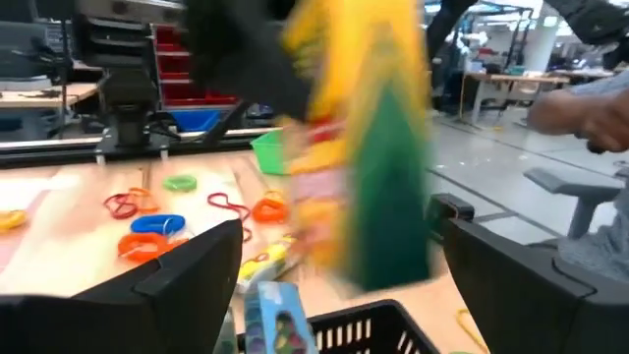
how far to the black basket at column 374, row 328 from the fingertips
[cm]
Estimated at 13.6 cm.

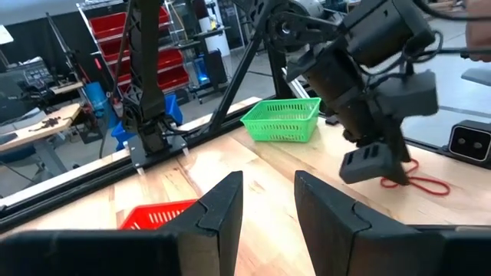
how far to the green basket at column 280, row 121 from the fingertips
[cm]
Estimated at 39.3 cm.

